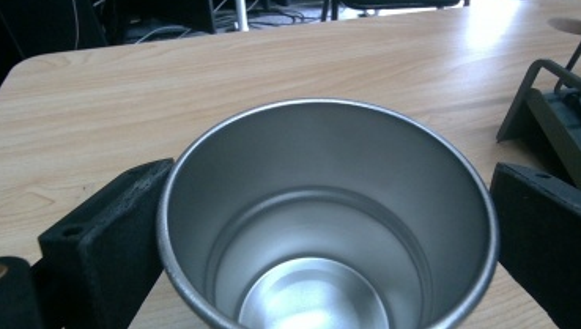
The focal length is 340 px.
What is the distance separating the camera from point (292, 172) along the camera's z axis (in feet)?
0.37

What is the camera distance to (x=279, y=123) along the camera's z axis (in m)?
0.10

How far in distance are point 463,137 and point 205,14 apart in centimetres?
145.9

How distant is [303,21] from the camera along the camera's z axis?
1838mm

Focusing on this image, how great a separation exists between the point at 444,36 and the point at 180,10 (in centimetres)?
146.8

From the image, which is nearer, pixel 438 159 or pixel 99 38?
pixel 438 159

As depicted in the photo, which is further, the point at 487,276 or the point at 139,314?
the point at 139,314

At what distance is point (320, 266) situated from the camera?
0.13 meters

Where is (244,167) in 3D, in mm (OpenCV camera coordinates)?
(-14, 1, 104)

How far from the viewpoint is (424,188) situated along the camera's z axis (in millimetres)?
99

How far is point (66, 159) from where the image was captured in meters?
0.22

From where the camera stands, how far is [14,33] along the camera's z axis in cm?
91.9

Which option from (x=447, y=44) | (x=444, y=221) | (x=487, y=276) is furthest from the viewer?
(x=447, y=44)

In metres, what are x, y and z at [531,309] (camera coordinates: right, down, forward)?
(0.103, 0.062, 0.142)

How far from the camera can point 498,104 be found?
253mm

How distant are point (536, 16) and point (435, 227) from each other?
41.2 cm

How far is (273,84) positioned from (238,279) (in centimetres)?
19.3

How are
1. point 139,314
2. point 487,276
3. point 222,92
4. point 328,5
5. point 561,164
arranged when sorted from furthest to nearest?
point 328,5
point 222,92
point 561,164
point 139,314
point 487,276

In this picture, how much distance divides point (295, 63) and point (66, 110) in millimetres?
183

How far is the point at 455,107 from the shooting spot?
0.821 ft

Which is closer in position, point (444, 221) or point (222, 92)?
point (444, 221)

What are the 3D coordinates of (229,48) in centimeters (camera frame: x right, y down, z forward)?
(-5.8, -11.1, 32.7)
